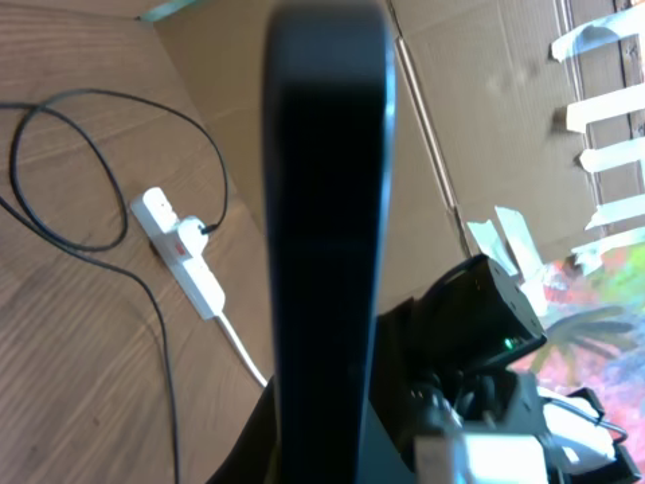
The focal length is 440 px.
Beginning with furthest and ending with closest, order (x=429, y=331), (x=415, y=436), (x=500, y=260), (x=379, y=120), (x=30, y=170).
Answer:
(x=500, y=260) > (x=30, y=170) > (x=429, y=331) > (x=415, y=436) > (x=379, y=120)

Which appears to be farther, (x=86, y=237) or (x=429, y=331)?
(x=86, y=237)

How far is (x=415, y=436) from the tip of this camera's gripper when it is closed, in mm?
170

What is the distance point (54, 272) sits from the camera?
1.404 feet

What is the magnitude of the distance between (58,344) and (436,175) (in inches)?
30.93

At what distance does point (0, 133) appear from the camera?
426 millimetres

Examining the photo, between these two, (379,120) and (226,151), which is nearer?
(379,120)

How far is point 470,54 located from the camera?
2.829 feet

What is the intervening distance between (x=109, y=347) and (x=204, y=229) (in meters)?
0.214

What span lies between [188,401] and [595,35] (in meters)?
0.971

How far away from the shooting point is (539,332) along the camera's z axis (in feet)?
0.849

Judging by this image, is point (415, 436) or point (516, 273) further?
point (516, 273)

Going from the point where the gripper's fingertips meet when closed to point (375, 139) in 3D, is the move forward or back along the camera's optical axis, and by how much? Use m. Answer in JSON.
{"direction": "back", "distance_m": 0.051}

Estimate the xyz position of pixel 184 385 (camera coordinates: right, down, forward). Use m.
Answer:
(-0.177, 0.184, 0.561)

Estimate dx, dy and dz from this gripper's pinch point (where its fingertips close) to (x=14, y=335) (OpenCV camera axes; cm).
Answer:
(-25.8, 4.4, 27.0)

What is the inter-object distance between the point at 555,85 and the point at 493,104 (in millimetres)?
126

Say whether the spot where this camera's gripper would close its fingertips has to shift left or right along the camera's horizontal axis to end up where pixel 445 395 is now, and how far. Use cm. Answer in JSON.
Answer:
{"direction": "right", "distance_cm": 7.8}

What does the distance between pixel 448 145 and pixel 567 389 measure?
2.597 ft

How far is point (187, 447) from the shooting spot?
0.522 metres

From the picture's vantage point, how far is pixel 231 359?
69.5cm

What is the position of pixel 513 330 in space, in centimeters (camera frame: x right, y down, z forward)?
(11.0, 5.1, 24.9)

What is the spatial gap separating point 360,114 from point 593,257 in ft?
3.902

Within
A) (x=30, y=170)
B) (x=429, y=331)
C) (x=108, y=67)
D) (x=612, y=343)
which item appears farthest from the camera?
(x=612, y=343)

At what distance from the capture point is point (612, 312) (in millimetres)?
1104

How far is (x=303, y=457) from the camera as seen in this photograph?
6.4cm

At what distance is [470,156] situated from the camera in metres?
0.944

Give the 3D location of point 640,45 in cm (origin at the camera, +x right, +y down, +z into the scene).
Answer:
(62.4, -38.7, 84.4)
